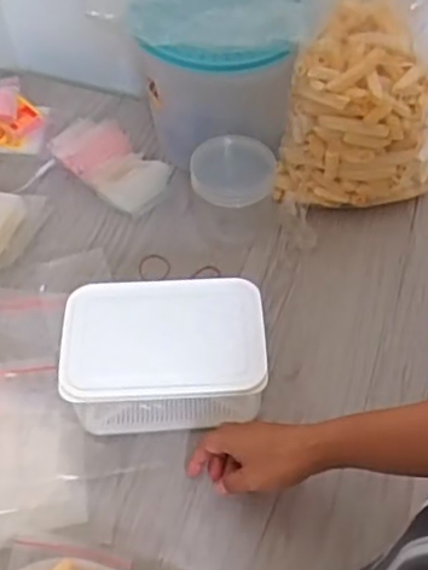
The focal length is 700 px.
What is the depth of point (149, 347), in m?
0.651
